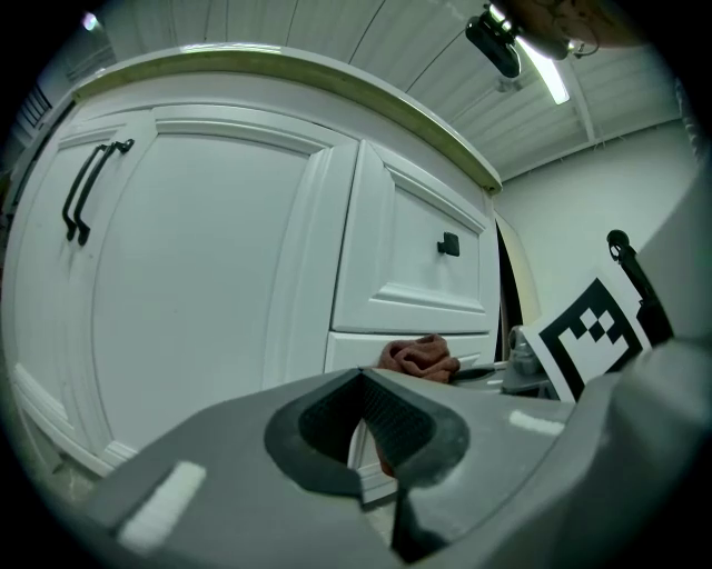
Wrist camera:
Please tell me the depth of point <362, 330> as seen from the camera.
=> roughly 15.2 centimeters
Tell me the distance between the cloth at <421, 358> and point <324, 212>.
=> roughly 15.8 centimeters
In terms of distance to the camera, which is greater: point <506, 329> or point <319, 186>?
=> point <506, 329>
